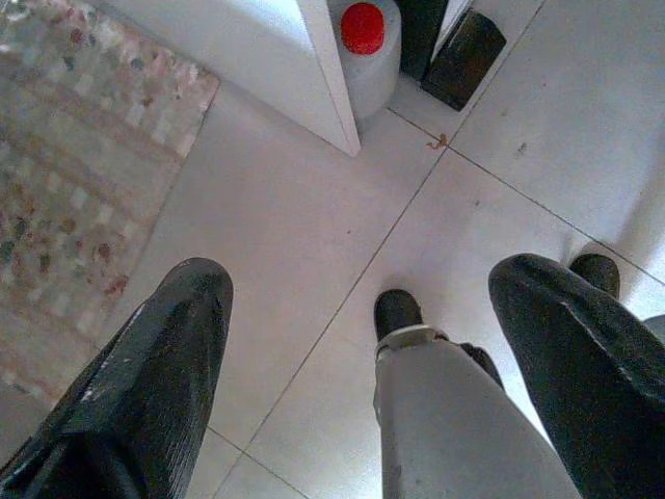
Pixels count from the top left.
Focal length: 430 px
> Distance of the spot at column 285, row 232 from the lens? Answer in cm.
The depth is 65.6 cm.
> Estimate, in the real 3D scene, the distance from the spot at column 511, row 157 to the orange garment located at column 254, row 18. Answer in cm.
No orange garment in view, so I can't say.
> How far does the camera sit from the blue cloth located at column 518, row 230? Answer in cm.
I can't see the blue cloth here.
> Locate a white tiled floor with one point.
column 311, row 228
